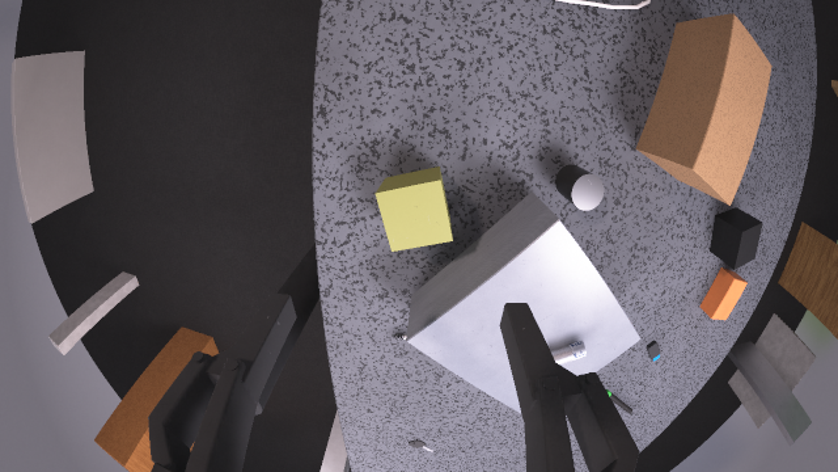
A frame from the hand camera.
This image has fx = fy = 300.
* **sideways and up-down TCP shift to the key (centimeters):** 1 right and 41 down
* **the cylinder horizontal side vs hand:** right
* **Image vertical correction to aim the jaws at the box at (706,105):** up
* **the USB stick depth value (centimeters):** 30
